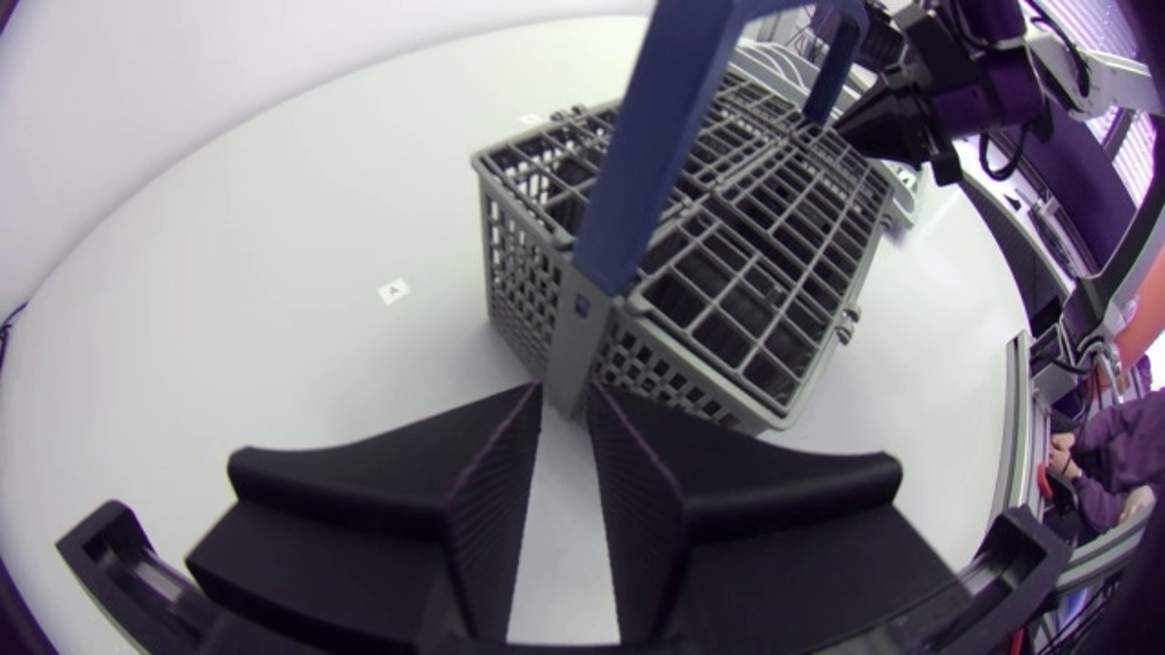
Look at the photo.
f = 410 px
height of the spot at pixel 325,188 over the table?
0.0 cm
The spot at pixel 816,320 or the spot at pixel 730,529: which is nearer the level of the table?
The spot at pixel 816,320
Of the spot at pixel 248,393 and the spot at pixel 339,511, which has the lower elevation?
The spot at pixel 248,393
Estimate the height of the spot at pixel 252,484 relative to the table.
16.6 cm
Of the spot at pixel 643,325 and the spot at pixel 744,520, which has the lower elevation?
The spot at pixel 643,325
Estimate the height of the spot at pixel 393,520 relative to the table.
16.9 cm
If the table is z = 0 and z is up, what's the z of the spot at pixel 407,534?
16.7 cm
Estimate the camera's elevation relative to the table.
21.4 cm
